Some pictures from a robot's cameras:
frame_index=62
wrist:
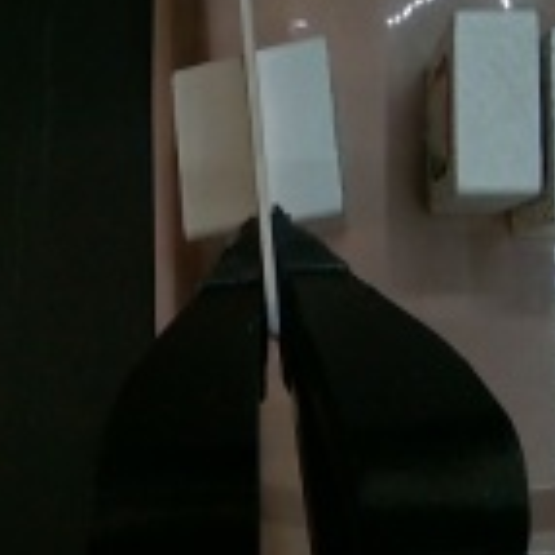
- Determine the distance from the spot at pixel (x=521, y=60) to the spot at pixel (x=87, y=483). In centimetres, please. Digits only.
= 16.3
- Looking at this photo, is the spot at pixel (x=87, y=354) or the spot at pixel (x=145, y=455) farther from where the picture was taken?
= spot at pixel (x=87, y=354)
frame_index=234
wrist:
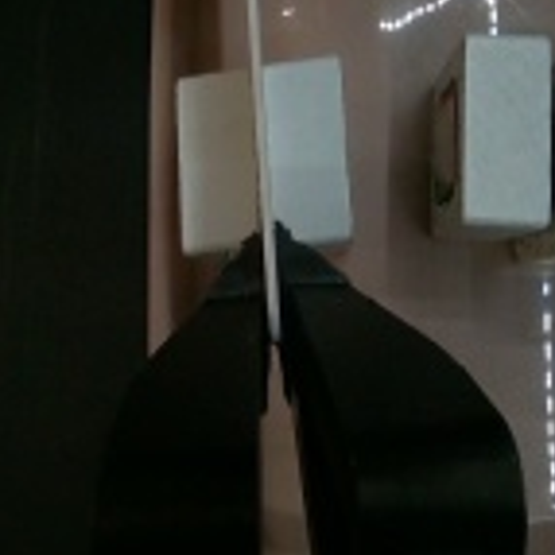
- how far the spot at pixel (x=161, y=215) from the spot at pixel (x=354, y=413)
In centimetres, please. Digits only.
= 12.0
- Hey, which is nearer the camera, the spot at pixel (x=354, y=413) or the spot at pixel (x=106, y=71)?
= spot at pixel (x=354, y=413)
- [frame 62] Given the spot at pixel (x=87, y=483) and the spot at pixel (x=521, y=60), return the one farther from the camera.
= spot at pixel (x=87, y=483)
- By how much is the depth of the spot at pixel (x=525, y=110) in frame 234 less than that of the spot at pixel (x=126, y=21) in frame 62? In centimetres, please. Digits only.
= 4.3
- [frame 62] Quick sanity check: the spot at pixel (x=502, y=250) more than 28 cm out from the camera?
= No.
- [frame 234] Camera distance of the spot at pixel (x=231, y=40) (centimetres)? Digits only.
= 19.8
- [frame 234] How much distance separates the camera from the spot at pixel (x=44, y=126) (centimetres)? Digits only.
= 20.0
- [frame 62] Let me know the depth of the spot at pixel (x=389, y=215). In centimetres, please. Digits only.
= 19.8
